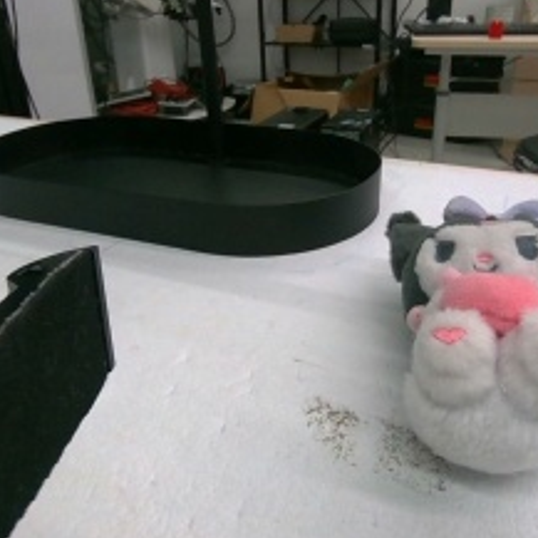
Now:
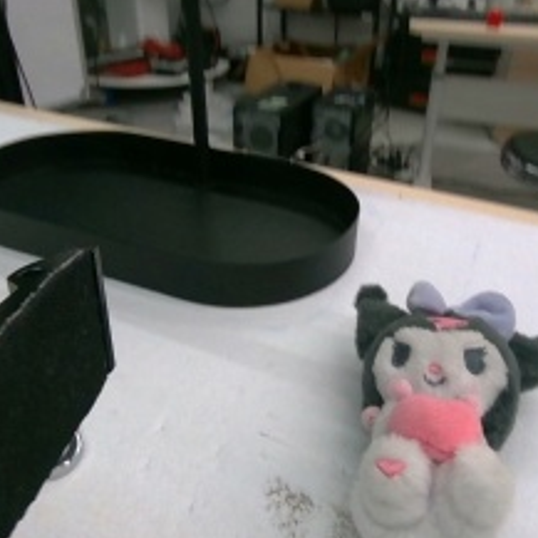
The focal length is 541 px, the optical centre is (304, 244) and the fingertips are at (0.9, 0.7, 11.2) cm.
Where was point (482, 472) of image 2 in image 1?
out of view
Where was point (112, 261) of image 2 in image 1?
[129, 221]
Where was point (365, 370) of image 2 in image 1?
[406, 277]
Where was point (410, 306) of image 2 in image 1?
[448, 215]
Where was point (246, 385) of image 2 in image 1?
[276, 319]
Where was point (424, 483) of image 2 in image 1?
[490, 349]
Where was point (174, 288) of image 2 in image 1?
[194, 242]
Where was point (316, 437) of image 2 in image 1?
[355, 361]
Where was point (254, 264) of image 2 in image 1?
[276, 205]
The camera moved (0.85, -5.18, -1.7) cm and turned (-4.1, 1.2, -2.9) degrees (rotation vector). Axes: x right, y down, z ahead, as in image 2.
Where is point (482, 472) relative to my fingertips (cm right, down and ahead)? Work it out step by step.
Match in image 1: out of view, so can't triangulate
Depth by eye ≈ 15.8 cm
Right of the camera = (x - centre x) × depth / focal length = (482 - 304) × 15.8 / 541 = 5.2 cm
Down from the camera = (y - centre y) × depth / focal length = (472 - 244) × 15.8 / 541 = 6.7 cm
Offset = (right, down, depth) - fingertips = (5.2, 6.7, 15.8) - (0.9, 0.7, 11.2) = (4.3, 6.0, 4.6) cm
Would the fingertips close on that exact spot? no
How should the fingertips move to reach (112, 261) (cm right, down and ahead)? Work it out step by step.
Match in image 1: (129, 221)
Lens distortion: small
Corrected for the turn = (129, 221) rotated by (4.1, -1.2, 2.9) degrees = (118, 172)
Disparity in y = 172 - 261 = -89 px
Pixels from centre = 172 - 244 = -72 px
Depth = (focal length × move down - pixels from centre × move ahead) / disparity = (541 × (-5.18) - (-72) × (-1.7)) / (-89) = (-2802.38 - 122.4) / (-89) = -2924.78 / (-89) = 32.9 cm
Right of the camera = (x - centre x) × depth / focal length = (112 - 304) × 32.9 / 541 = -11.7 cm
Down from the camera = (y - centre y) × depth / focal length = (261 - 244) × 32.9 / 541 = 1.0 cm
Offset = (right, down, depth) - fingertips = (-11.7, 1.0, 32.9) - (0.9, 0.7, 11.2) = (-12.6, 0.3, 21.7) cm
Would the fingertips close on that exact spot? no
